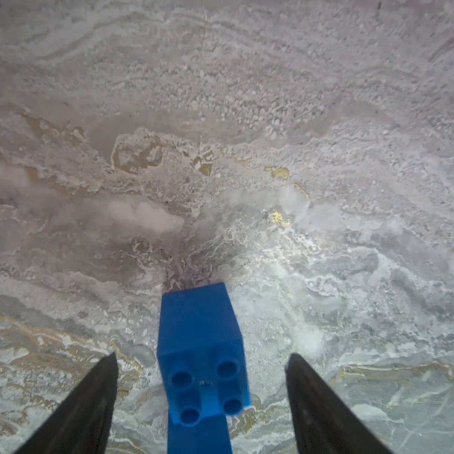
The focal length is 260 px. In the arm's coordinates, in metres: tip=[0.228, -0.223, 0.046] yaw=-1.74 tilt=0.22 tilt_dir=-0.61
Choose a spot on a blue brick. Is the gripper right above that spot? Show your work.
Blue brick: pixel (197, 326)
Spot straight below the gripper: (199, 370)
Error right in the image ≈ 0.000 m
Error up in the image ≈ 0.010 m
Image right, in the arm's axes = (cos(yaw), sin(yaw)) = (cos(-1.74), sin(-1.74)) = (-0.168, -0.986)
Image up, in the arm's axes = (-sin(yaw), cos(yaw)) = (0.986, -0.168)
Move = error right × image right + error up × image up = 0.000 × (-0.168, -0.986) + 0.010 × (0.986, -0.168) = (0.010, -0.002) m
Goal = tip + move = (0.228, -0.223) + (0.010, -0.002) = (0.238, -0.225) m
Distance to move = √(0.010² + (-0.002)²) = 0.010 m
Lined up (within 0.02 m)? 0.010 < 0.02, so yes
